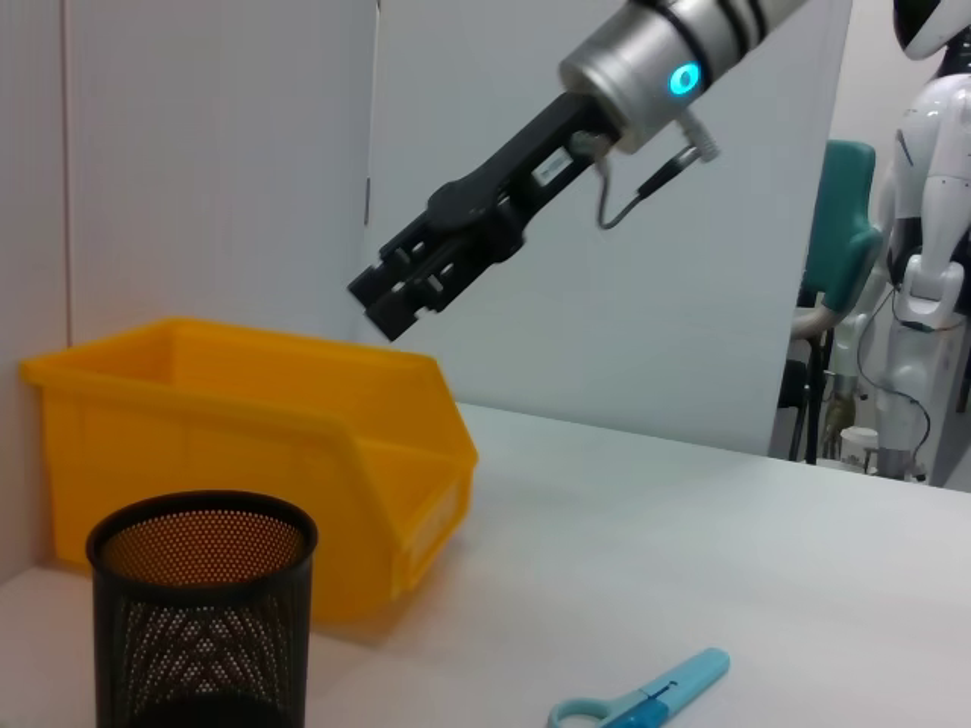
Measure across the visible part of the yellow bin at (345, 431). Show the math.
Physical size ≈ 23.9 cm
Edges: (44, 438), (467, 502)
Size in the image = sqrt((467 - 44)^2 + (502 - 438)^2) = 428 px
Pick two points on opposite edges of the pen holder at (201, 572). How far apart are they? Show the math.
Physical size ≈ 7.5 cm
Edges: (94, 609), (308, 609)
Size in the image = 308 - 94 = 214 px
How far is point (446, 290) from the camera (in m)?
0.503
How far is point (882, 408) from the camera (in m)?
1.812
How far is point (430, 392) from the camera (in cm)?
56.8
